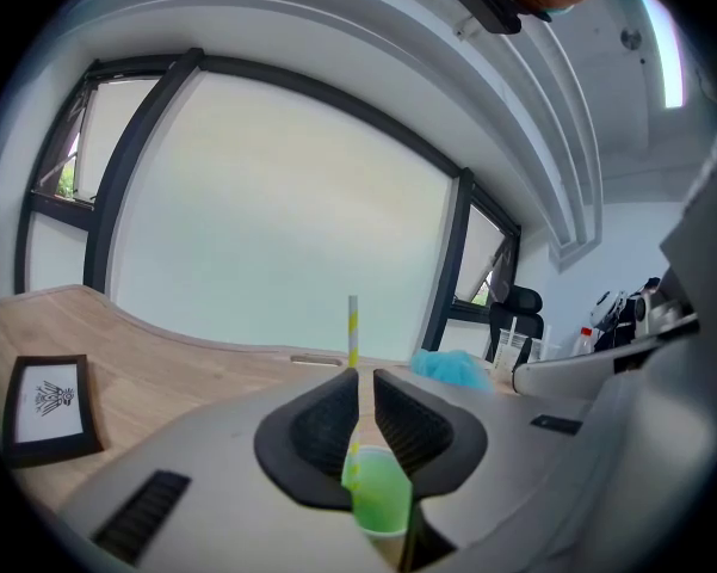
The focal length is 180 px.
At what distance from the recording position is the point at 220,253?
562 millimetres

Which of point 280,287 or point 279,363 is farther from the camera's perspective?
point 280,287

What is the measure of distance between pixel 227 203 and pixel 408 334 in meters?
1.038

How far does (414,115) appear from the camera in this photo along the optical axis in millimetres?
622

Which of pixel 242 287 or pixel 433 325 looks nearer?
pixel 242 287

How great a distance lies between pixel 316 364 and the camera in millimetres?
360

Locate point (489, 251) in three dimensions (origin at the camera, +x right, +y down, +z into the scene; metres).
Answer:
(1.157, -0.302, 1.358)

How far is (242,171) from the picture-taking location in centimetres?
54.1

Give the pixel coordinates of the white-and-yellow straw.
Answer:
(354, 327)

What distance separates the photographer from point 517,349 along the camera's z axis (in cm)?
41.8

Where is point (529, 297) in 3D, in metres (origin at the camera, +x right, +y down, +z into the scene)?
(1.036, 0.081, 0.848)

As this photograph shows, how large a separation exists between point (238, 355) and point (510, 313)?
1.193m

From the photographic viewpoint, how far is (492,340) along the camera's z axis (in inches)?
30.21

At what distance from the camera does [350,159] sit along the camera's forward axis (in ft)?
2.277

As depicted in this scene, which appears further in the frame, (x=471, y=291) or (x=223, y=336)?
(x=471, y=291)

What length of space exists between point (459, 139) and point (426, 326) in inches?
40.10

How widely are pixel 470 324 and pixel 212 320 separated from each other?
1501 mm

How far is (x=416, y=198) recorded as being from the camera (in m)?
0.859

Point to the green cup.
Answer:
(379, 491)
